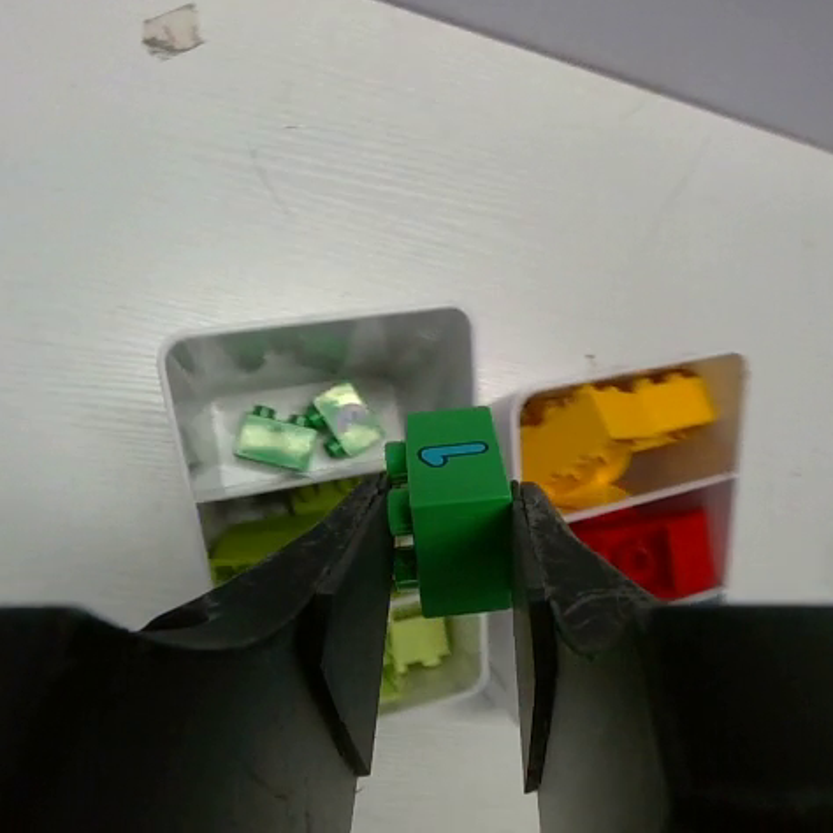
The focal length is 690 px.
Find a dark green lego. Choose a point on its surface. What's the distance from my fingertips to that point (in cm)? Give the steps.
Where the fingertips would meet: at (454, 495), depth ~ 14.9 cm
Dark green lego: at (450, 508), depth ~ 13.1 cm
Forward = object depth - fingertip depth = 13.1 - 14.9 = -1.8 cm
Right of the fingertips ~ 0.0 cm
Down from the fingertips ~ 0.0 cm
Distance = sqrt(forward**2 + right**2 + down**2) = sqrt((-1.8)**2 + 0.0**2 + 0.0**2) = 1.8 cm
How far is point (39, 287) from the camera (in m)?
0.305
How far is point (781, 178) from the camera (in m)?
0.432
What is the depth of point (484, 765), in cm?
34.8
